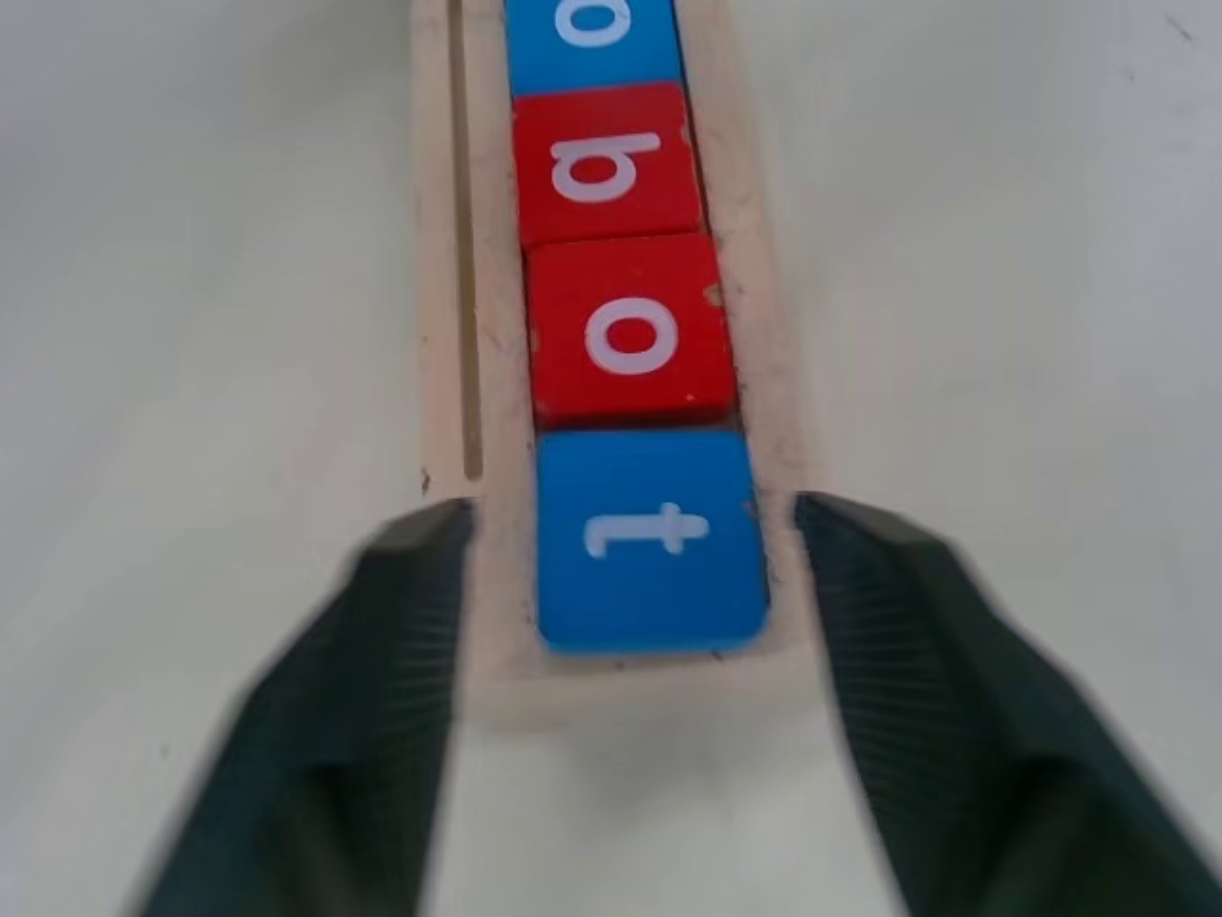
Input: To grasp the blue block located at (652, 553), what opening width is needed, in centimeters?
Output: 2.9 cm.
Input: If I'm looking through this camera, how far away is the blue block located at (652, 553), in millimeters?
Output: 99 mm.
